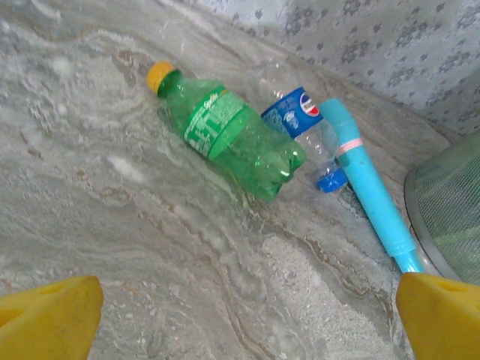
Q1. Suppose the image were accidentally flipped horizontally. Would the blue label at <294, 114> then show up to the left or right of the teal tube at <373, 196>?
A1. Right.

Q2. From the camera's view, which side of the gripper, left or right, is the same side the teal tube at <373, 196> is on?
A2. Right.

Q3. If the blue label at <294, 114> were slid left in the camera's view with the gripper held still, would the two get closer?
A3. Yes.

